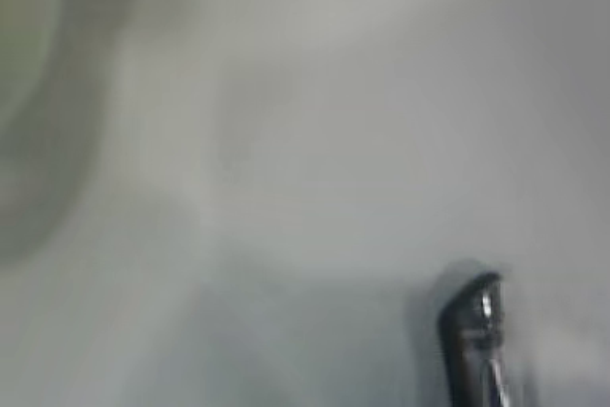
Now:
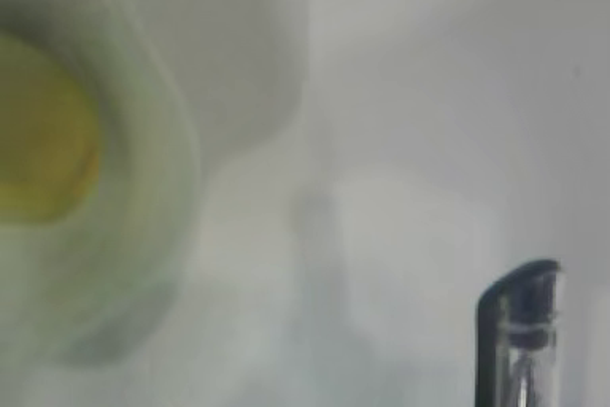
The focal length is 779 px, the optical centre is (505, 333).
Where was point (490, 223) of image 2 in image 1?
[539, 69]
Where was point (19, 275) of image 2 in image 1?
out of view
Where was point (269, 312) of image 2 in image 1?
[223, 201]
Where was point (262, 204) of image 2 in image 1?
[206, 40]
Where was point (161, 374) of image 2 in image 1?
[79, 287]
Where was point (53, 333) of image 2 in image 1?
out of view
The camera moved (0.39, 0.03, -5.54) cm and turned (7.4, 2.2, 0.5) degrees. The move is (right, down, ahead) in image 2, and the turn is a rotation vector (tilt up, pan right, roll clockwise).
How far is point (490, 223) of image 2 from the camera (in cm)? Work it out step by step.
Same point in image 1: (539, 69)
Lens distortion: small
With the camera's turn undone = (539, 69) rotated by (-7.4, -2.2, -0.5) degrees = (507, 177)
Shift in y = 177 - 223 = -46 px
Pixels from centre = 177 - 333 = -156 px
Depth = (focal length * move down - pixels from centre * move ahead) / shift = (779 * 0.03 - (-156) * (-5.54)) / (-46) = (23.37 - 864.24) / (-46) = -840.87 / (-46) = 18.3 cm
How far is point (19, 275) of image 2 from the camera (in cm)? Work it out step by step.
Same point in image 1: out of view, so can't triangulate
Estimated depth ~ 18.4 cm
